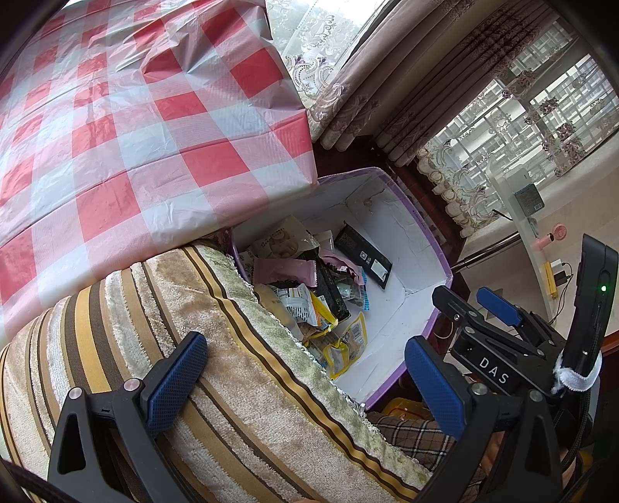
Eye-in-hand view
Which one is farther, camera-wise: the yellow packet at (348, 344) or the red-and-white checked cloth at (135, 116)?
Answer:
The yellow packet
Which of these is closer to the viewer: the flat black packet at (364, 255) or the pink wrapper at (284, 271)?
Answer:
The pink wrapper
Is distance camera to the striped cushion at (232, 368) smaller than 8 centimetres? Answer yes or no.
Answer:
No
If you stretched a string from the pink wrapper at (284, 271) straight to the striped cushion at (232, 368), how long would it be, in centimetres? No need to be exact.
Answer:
21 centimetres
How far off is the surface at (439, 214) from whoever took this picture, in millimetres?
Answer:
1632 millimetres
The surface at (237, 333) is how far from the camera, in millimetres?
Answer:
116 millimetres
